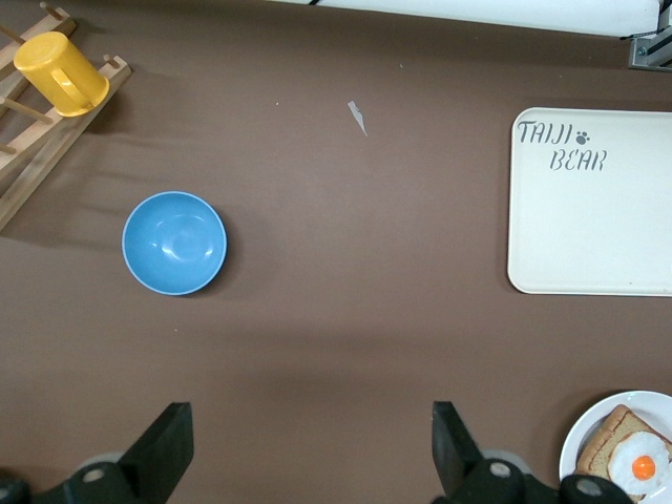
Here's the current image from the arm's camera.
Find the depth of the blue bowl at (174, 242). Report lengths in millimetres. Digits only. If it isn't there, say "none".
557
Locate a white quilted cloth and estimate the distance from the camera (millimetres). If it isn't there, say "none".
none
Is the spot at (374, 64) out past 380 millimeters from the camera?
Yes
quick q: the spot at (381, 74) under 200 millimeters from the cam?
No
